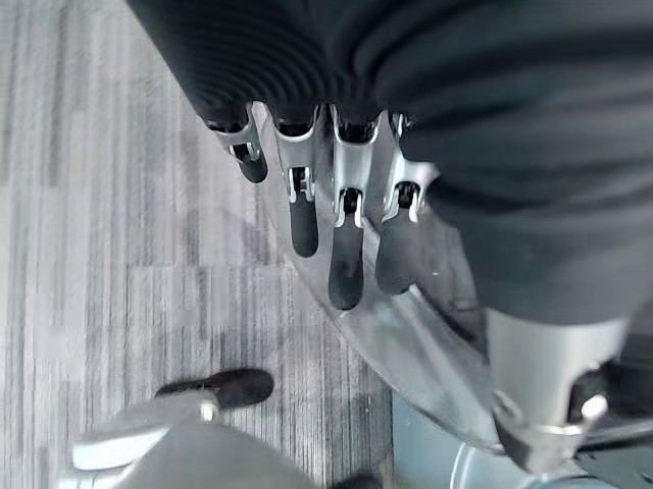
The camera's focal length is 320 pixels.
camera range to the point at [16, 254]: 48.3 centimeters
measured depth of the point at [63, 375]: 49.2 centimeters
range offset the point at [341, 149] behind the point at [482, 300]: 4.0 centimeters
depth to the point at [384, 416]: 59.3 centimeters
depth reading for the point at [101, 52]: 53.4 centimeters
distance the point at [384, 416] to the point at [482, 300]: 59.5 centimeters
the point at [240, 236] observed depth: 57.7 centimeters
